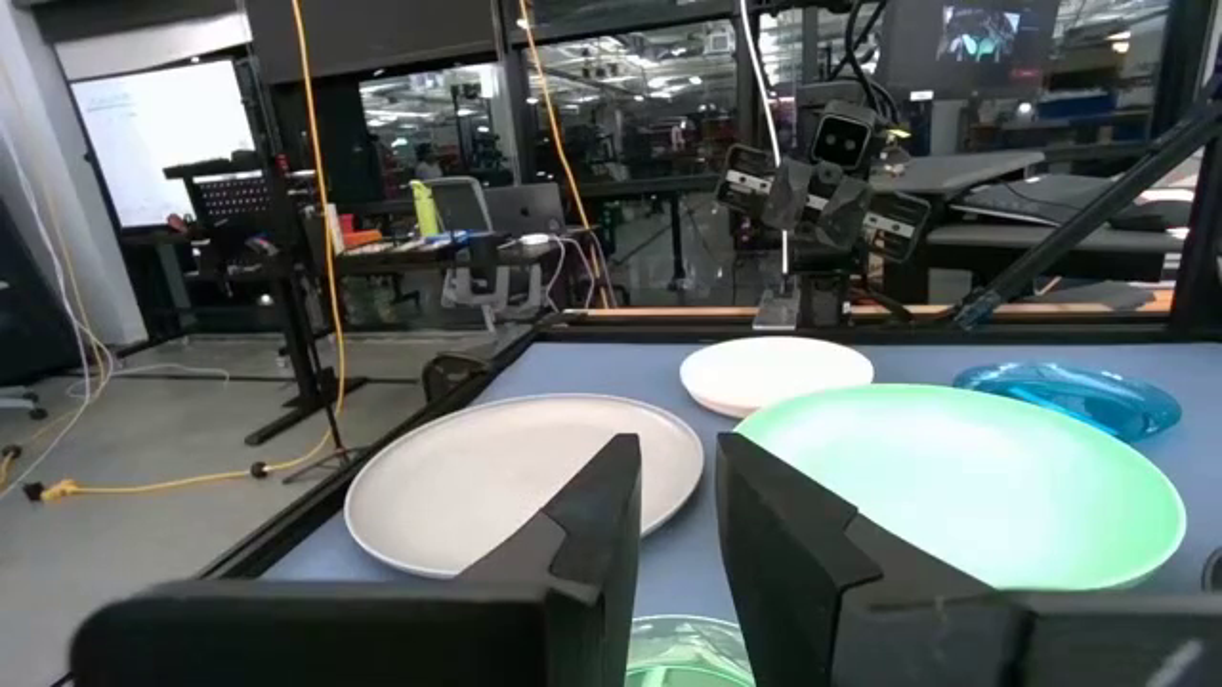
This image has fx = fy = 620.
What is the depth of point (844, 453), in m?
0.457
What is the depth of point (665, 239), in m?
3.590
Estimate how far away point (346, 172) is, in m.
3.474
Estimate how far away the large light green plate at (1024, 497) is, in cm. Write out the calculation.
Physical span ≈ 23.3 cm
Edges: (814, 393), (1157, 564)
Apparent span = √((1157 − 814)² + (564 − 393)²) = 383 px
Distance = focal length × physical span ÷ apparent span = 620 × 23.3 ÷ 383 = 37.7 cm
